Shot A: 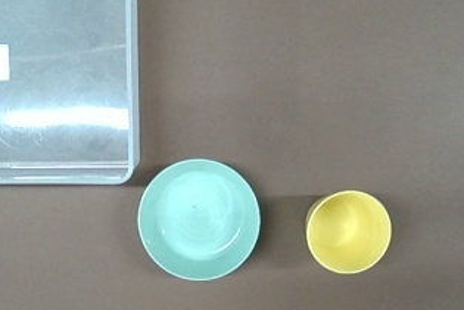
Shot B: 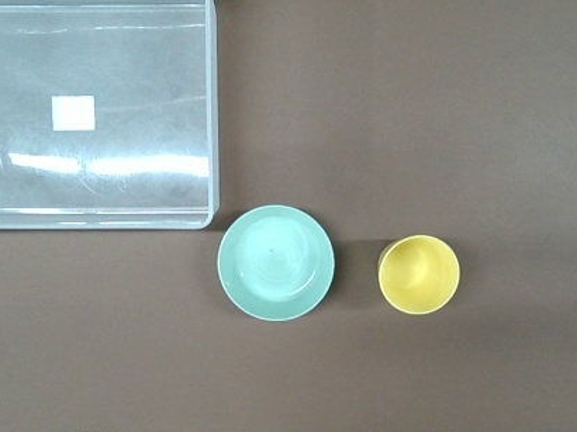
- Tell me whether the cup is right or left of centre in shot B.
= right
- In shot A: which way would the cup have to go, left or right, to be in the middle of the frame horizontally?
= left
